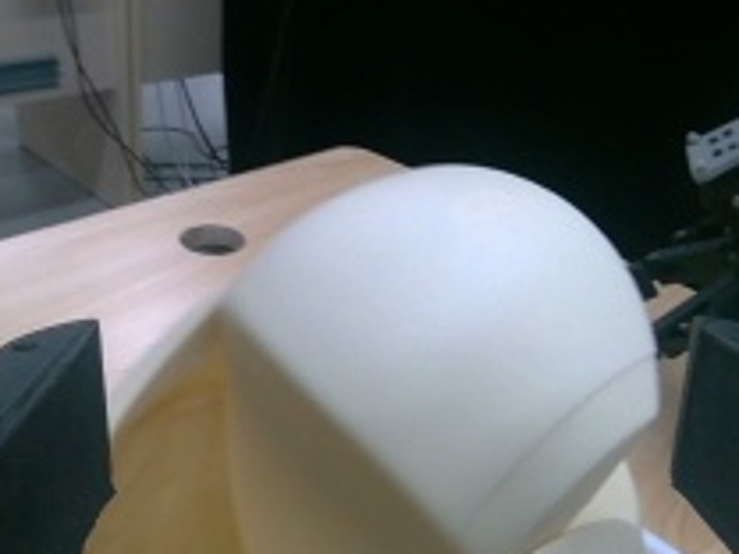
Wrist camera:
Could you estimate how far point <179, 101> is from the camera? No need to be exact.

Approximately 2.1 metres.

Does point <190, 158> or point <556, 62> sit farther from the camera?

Point <190, 158>.

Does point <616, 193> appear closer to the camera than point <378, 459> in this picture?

Nope.

